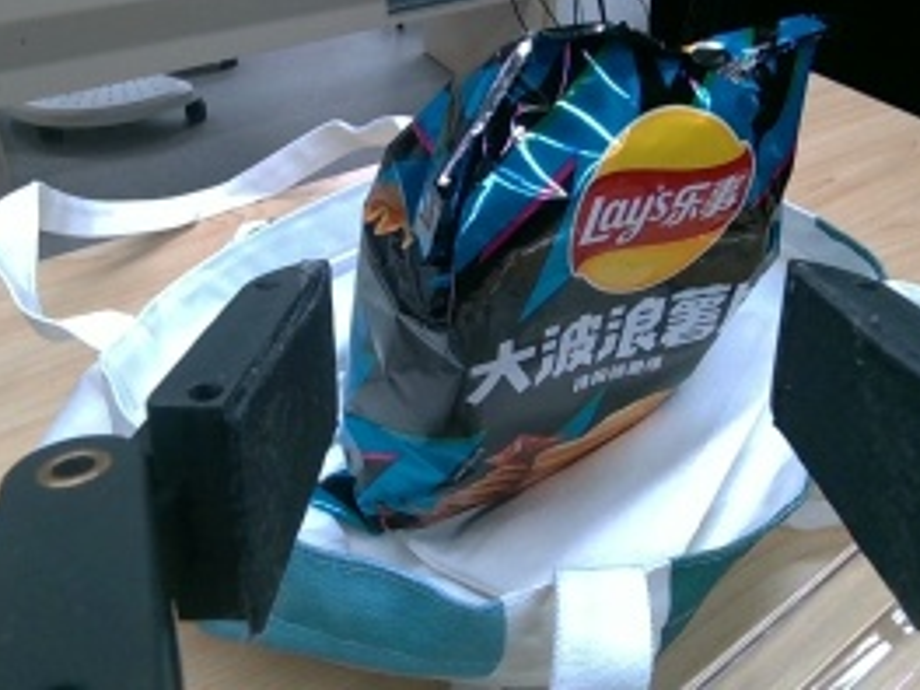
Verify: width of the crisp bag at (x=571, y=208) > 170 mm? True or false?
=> false
